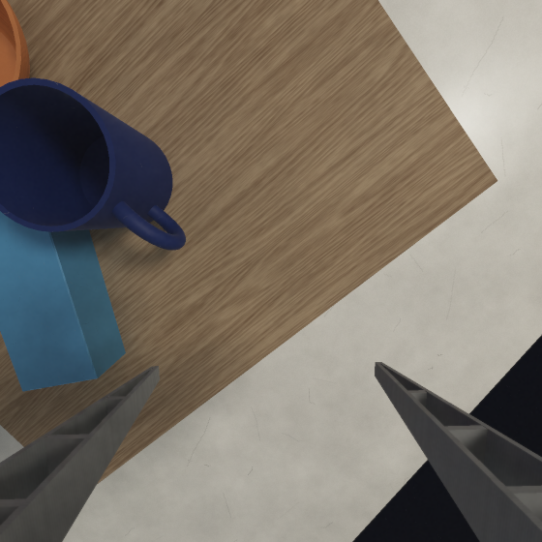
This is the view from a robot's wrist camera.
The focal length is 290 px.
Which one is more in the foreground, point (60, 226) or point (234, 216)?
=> point (60, 226)
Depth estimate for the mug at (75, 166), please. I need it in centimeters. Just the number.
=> 21.8
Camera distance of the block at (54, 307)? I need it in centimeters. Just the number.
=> 20.3
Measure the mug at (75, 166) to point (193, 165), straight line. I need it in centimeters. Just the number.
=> 8.6
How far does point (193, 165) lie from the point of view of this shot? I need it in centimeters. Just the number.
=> 22.6
